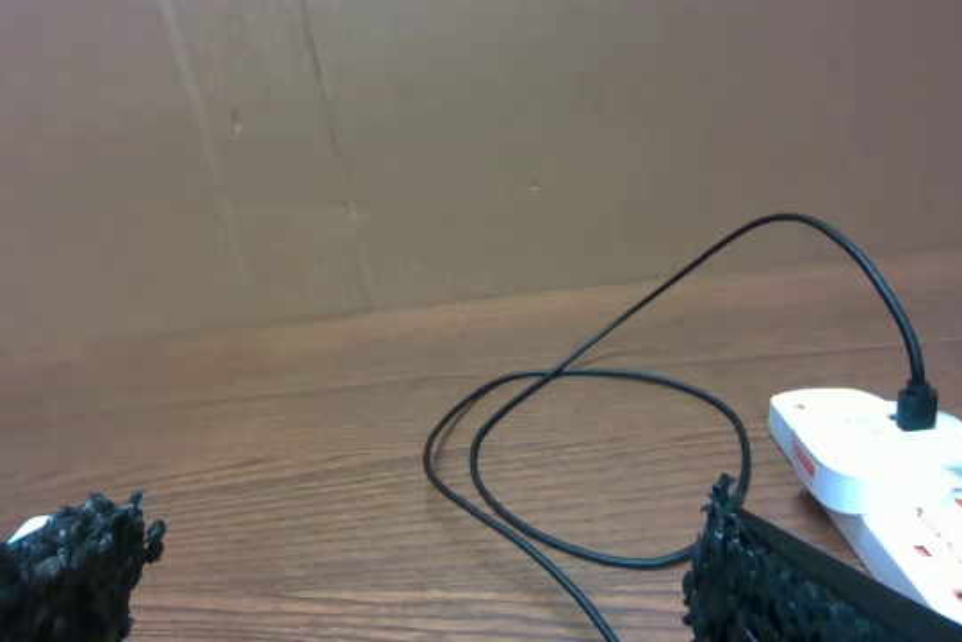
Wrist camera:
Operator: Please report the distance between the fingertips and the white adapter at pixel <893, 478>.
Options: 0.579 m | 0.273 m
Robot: 0.273 m
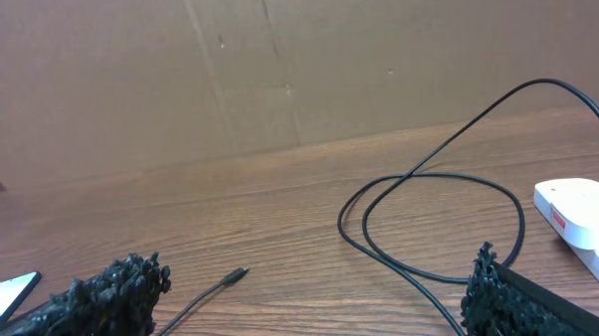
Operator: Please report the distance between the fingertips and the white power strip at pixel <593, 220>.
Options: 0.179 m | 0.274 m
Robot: 0.274 m
